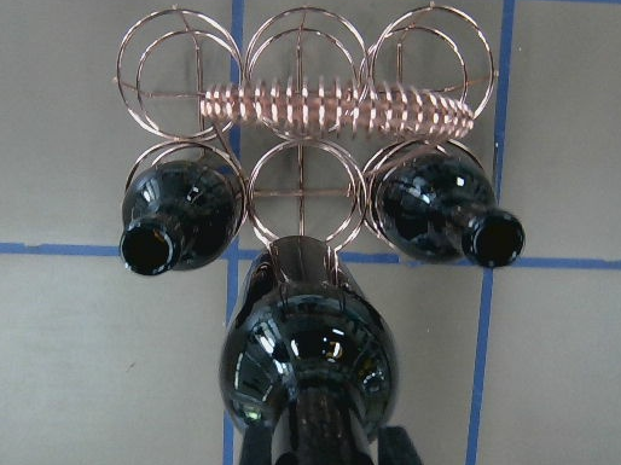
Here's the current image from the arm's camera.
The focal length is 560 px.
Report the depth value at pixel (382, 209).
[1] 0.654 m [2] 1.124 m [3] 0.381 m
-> [3] 0.381 m
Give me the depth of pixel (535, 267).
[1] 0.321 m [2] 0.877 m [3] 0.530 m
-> [3] 0.530 m
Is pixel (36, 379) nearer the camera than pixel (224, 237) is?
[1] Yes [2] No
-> [2] No
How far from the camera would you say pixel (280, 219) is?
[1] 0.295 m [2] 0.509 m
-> [2] 0.509 m
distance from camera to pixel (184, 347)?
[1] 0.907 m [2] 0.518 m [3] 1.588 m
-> [2] 0.518 m
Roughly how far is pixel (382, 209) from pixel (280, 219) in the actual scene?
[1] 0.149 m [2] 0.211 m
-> [1] 0.149 m
